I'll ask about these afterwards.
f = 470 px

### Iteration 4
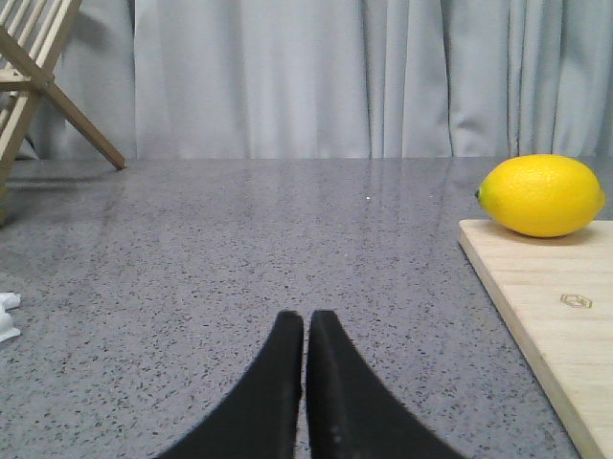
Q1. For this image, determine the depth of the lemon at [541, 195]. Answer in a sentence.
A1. The range from the camera to the lemon at [541, 195] is 34.4 centimetres.


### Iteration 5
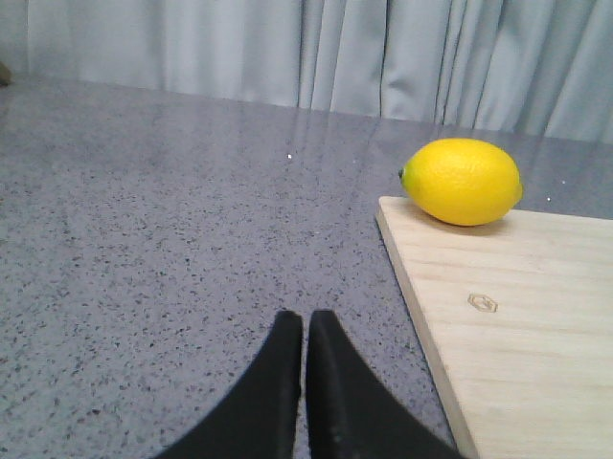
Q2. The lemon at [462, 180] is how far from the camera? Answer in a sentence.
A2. In camera coordinates, the lemon at [462, 180] has a depth of 33.3 centimetres.

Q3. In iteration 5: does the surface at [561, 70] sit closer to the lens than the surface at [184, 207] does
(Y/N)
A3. N.

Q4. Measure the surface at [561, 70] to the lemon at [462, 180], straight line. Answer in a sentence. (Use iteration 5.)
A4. The straight-line distance between the surface at [561, 70] and the lemon at [462, 180] is 47.8 centimetres.


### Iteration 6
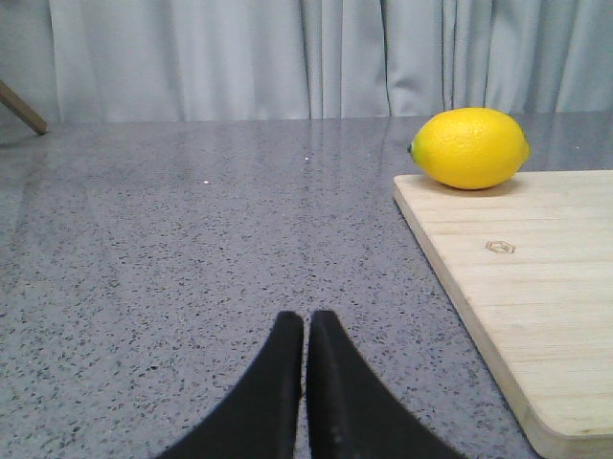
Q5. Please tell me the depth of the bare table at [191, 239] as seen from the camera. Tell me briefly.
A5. The bare table at [191, 239] sits 35.2 centimetres from the camera.

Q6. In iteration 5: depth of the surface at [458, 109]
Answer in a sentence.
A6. The z-distance from the camera to the surface at [458, 109] is 70.5 centimetres.

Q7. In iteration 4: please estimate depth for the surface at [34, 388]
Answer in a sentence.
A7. The distance between the camera and the surface at [34, 388] comes out to 25.2 centimetres.

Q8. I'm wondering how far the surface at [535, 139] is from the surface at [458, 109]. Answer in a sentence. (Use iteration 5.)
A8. The vector from the surface at [458, 109] to the surface at [535, 139] has a length of 12.1 centimetres.

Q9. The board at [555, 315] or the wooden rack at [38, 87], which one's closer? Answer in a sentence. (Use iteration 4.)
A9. The nearer to the camera, of the wooden rack at [38, 87] and the board at [555, 315], is the board.

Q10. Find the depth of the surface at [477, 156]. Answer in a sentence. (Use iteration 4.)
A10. From where the picture was taken, the surface at [477, 156] is about 71.7 centimetres away.

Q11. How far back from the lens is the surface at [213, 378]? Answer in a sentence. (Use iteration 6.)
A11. Measured from the camera, the surface at [213, 378] is 22.1 centimetres away.

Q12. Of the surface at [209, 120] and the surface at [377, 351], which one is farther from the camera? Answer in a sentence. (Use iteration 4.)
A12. Comparing how far the surface at [377, 351] and the surface at [209, 120] are from the camera, the farther is the surface at [209, 120].

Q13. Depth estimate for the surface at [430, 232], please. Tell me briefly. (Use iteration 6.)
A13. The surface at [430, 232] sits 31.5 centimetres from the camera.

